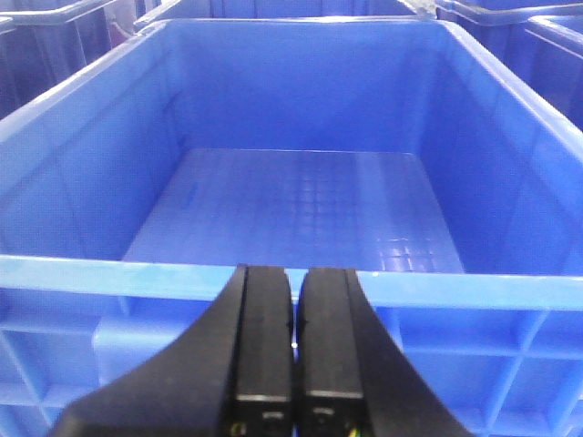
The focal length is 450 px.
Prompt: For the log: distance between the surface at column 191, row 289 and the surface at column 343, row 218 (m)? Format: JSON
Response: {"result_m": 0.303}

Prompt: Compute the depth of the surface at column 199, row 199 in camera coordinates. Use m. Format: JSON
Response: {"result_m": 0.465}

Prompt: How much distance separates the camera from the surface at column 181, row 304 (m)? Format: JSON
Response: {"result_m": 0.160}

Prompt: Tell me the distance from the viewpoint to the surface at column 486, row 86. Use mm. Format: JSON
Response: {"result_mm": 337}

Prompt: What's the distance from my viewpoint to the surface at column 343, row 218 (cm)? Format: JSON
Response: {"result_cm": 43.6}

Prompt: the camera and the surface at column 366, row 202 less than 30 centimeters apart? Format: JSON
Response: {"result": false}

